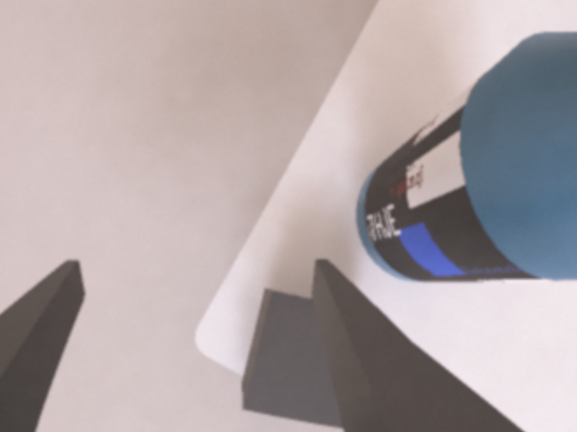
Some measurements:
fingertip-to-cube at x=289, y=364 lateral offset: right 3.2 cm
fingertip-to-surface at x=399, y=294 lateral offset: right 9.3 cm
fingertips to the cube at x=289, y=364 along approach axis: 0.5 cm
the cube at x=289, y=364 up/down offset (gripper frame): down 4.1 cm
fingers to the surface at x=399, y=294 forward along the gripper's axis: 5.4 cm
